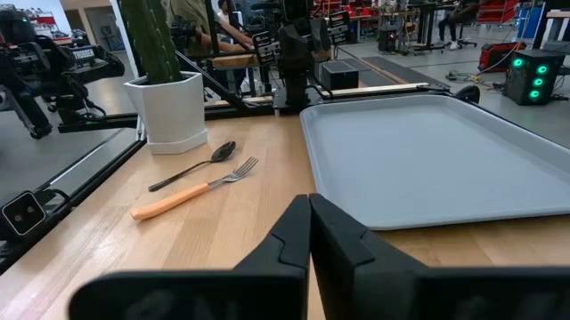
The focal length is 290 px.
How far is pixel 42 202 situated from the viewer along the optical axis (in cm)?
38.7

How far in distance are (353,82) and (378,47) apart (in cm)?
356.9

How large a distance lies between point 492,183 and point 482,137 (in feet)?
0.519

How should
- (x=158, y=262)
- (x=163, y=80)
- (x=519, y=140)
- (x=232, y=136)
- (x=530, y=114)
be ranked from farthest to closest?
(x=530, y=114) → (x=232, y=136) → (x=163, y=80) → (x=519, y=140) → (x=158, y=262)

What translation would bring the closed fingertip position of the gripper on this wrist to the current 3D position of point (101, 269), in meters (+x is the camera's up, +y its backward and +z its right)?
(-0.096, -0.193, -0.203)

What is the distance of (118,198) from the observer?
0.434 m

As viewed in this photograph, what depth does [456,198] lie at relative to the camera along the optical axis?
0.354 metres

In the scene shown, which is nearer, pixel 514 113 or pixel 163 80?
pixel 163 80

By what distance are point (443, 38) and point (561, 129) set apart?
303.3cm

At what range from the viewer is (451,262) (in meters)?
0.267

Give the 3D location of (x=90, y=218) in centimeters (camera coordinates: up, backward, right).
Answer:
(-7.8, -39.2, -26.5)

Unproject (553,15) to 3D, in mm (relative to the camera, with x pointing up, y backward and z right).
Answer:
(1596, -3144, 2945)

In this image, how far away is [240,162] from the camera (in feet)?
1.667

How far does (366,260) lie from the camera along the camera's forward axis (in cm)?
6.1

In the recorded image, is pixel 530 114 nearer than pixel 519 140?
No

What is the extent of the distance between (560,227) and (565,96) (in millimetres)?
3840

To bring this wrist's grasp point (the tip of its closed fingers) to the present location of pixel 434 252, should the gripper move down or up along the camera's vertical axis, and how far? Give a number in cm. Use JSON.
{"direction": "down", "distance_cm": 7.1}

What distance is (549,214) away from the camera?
29.7cm

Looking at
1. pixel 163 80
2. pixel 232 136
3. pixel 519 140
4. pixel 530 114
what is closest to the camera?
pixel 519 140

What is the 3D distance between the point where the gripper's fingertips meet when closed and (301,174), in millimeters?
336

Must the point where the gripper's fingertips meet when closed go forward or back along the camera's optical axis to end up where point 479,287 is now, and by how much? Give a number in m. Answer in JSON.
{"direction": "back", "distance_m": 0.075}

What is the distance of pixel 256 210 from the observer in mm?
372

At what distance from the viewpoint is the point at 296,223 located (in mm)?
80

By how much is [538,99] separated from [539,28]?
38.63 inches

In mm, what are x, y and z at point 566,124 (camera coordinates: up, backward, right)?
(315, -2481, 2448)

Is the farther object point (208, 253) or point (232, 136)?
point (232, 136)

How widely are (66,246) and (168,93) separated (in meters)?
0.292
